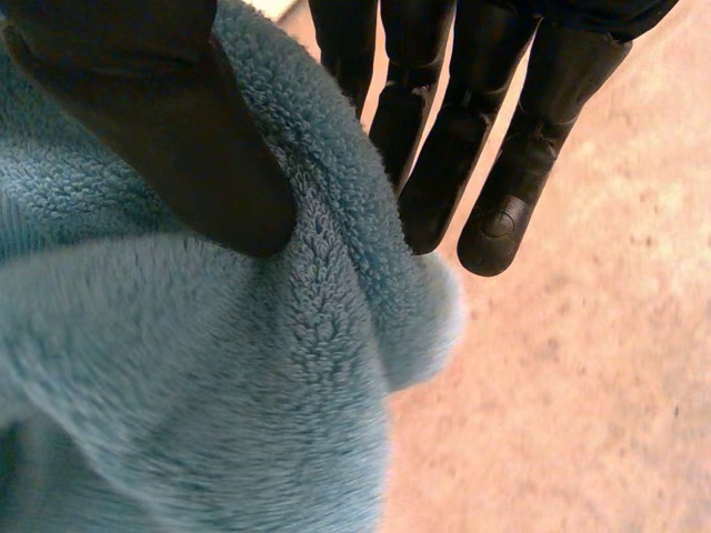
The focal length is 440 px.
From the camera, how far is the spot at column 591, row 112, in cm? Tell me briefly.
The camera is separated from the spot at column 591, row 112 by 60 cm.
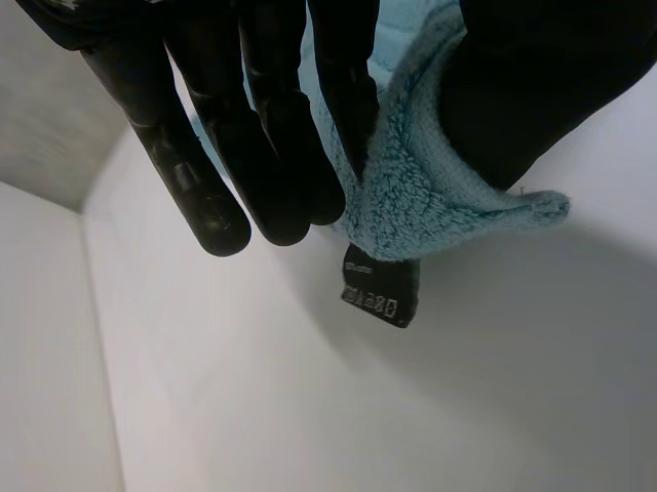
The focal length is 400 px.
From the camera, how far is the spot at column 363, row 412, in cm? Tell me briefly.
The camera is separated from the spot at column 363, row 412 by 17 cm.
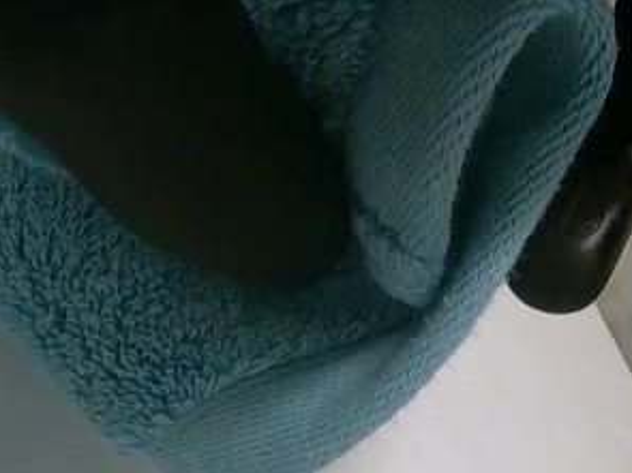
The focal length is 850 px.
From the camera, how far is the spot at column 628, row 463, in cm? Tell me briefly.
The camera is separated from the spot at column 628, row 463 by 48 cm.
